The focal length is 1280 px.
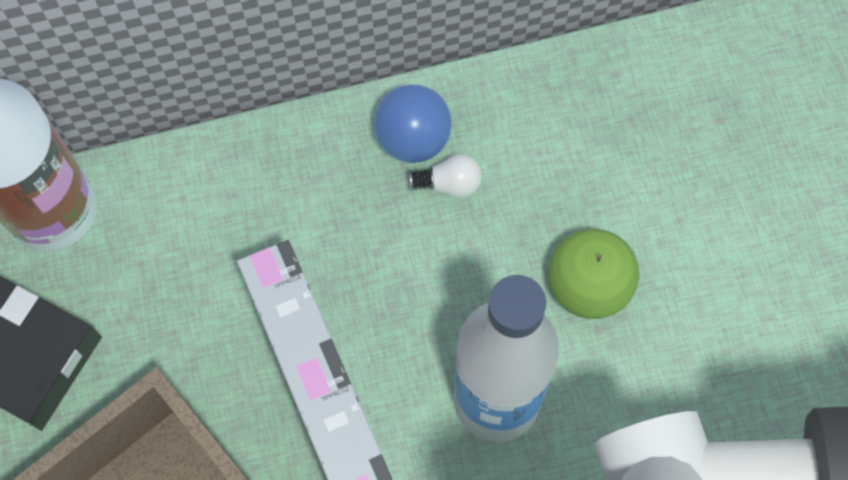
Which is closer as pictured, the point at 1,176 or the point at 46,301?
the point at 1,176

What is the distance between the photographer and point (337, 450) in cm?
78.3

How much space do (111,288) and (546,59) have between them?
0.365m

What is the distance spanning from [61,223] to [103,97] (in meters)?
0.431

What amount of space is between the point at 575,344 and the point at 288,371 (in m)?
0.215

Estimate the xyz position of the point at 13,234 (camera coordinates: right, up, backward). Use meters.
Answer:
(-0.290, 0.004, -0.907)

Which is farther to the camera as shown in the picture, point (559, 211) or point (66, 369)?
point (559, 211)

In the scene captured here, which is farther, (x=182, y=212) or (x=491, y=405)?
(x=182, y=212)

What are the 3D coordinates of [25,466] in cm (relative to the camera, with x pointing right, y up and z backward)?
(-27.2, -15.4, -87.3)

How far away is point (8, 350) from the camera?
87.0cm

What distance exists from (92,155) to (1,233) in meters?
0.086

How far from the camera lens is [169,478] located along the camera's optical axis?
2.844ft

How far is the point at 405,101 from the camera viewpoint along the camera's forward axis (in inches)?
35.49

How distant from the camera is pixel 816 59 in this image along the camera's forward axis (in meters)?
0.973

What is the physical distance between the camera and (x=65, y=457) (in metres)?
0.802

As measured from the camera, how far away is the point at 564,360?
0.896 m

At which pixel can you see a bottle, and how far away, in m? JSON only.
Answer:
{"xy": [505, 361], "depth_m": 0.718}

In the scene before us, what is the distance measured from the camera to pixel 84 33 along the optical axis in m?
1.178
